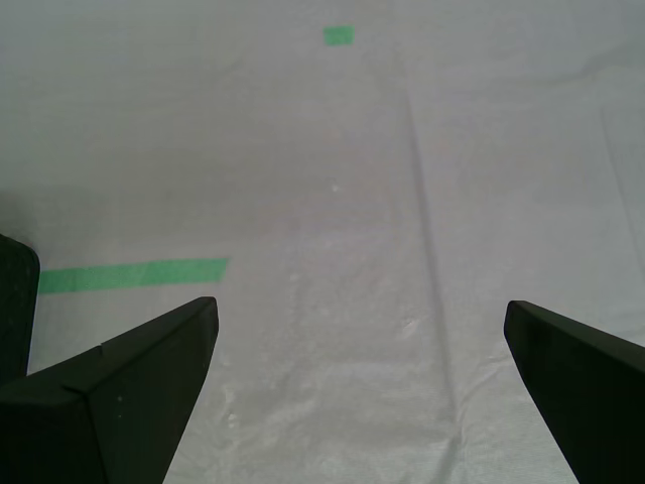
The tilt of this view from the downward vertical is 14 deg.
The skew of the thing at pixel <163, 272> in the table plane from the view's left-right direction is 4 deg.
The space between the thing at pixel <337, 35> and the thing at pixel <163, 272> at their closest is 21.7 cm.
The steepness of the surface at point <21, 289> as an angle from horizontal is 41 deg.
